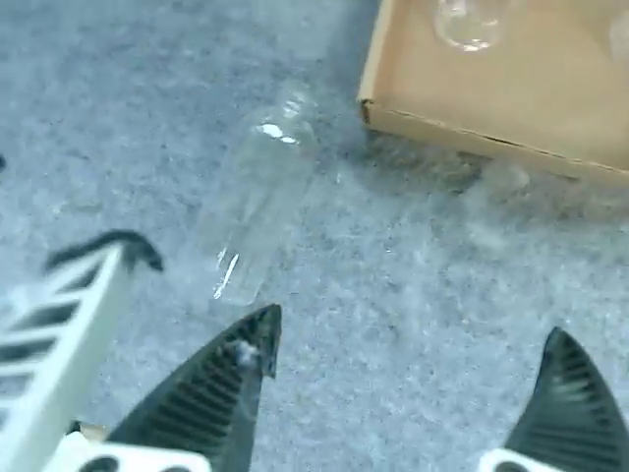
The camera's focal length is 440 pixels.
By my estimate, the spot at [526, 139] is 0.21 meters from the camera.
The range from the camera to the cardboard box located at [511, 109] is 0.22 meters.
Looking at the spot at [479, 403] and the spot at [43, 121], what sits nearer the lens is the spot at [479, 403].
The depth gap between the spot at [571, 47] and the farther spot at [49, 191] is 0.05 meters.
From where the picture was taken, the spot at [281, 251] is about 0.24 meters away.
